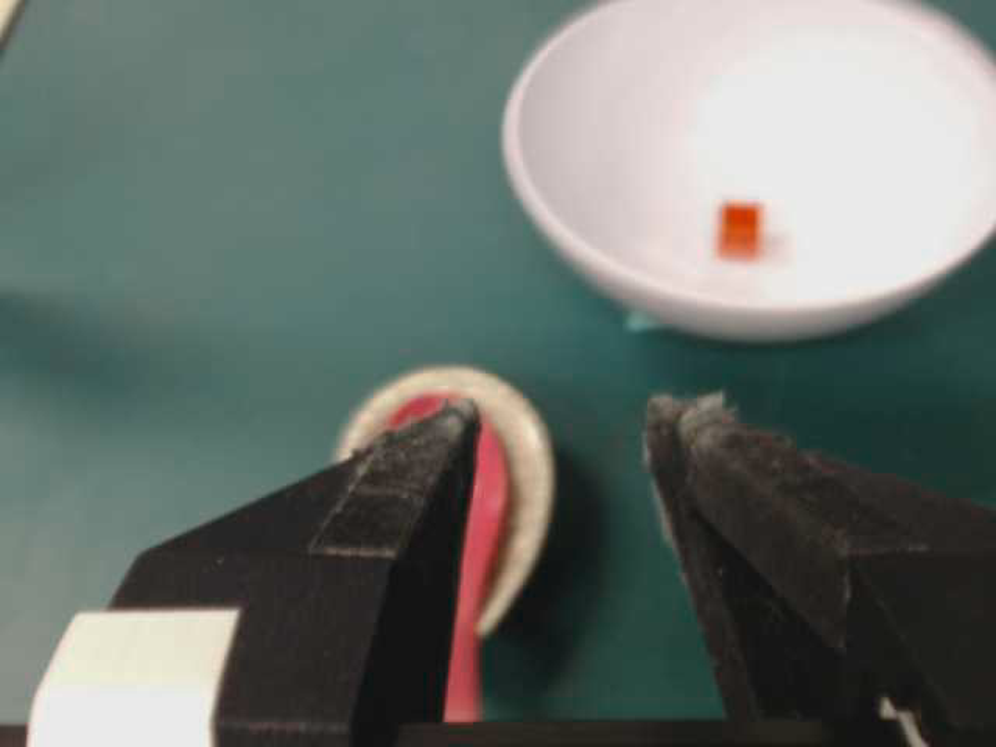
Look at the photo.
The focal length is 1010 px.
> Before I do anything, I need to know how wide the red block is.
0.5 inches
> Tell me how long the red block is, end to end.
0.7 inches
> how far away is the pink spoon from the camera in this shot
11.5 inches
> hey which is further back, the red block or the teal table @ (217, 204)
the teal table
